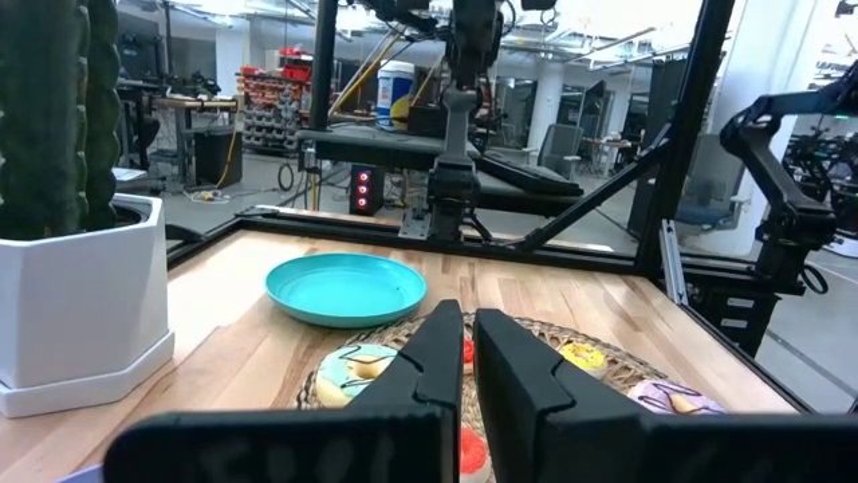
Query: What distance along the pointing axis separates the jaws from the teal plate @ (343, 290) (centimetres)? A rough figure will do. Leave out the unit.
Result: 33
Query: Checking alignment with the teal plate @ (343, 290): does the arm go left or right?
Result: left
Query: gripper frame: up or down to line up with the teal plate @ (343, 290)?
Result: down
